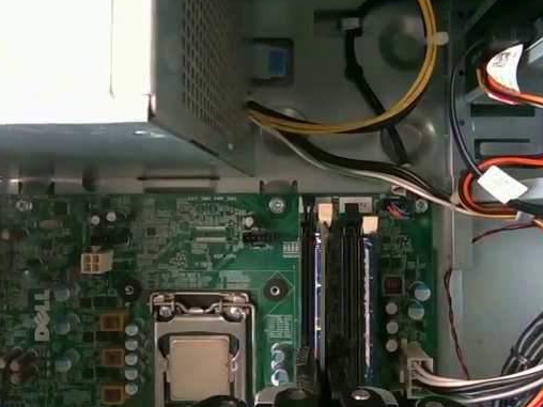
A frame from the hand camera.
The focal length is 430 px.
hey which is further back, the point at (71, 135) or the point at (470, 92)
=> The point at (470, 92).
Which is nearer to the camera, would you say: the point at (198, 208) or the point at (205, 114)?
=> The point at (205, 114).
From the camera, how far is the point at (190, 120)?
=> 103mm.
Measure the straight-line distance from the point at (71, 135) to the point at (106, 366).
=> 161mm.
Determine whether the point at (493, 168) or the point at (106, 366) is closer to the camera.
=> The point at (493, 168).
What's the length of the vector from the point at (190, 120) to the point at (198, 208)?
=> 121mm.
